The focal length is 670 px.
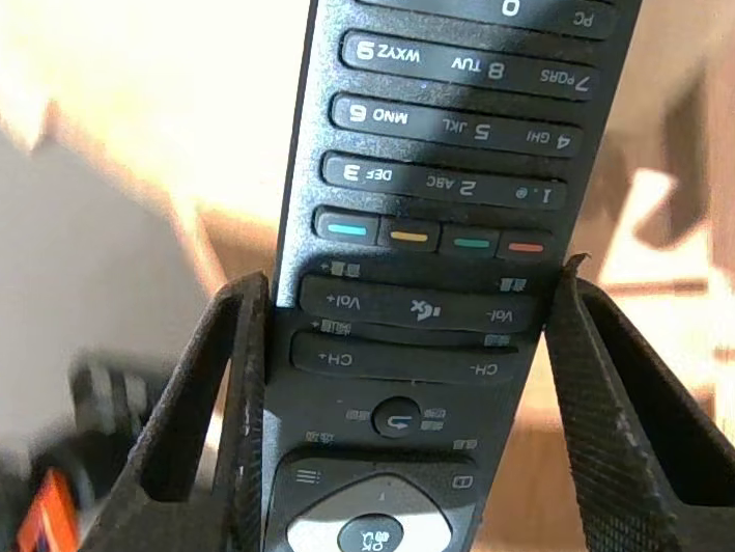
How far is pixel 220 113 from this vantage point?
277 millimetres

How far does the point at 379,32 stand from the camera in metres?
0.097

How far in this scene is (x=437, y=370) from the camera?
11.3cm

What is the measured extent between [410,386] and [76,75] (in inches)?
10.43

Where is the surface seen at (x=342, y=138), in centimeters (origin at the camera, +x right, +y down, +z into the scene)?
(-0.4, -2.1, 10.0)

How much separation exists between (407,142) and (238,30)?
17.3cm

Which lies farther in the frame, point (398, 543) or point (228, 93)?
point (228, 93)

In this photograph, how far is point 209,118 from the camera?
281mm

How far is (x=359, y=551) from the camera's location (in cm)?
12.4

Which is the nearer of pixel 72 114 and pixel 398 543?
pixel 398 543

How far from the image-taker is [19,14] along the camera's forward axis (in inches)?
11.81

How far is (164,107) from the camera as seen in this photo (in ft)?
0.952

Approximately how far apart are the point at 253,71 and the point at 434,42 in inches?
6.81

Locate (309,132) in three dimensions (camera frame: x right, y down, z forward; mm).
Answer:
(-9, -22, 100)

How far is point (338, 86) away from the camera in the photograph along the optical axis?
9.8 centimetres

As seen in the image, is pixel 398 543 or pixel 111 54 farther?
pixel 111 54

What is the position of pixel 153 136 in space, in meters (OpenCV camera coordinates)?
(-0.099, -0.065, 0.304)

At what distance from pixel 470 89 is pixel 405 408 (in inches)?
2.09

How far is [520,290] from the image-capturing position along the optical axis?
0.113 m

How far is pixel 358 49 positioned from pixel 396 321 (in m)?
0.043
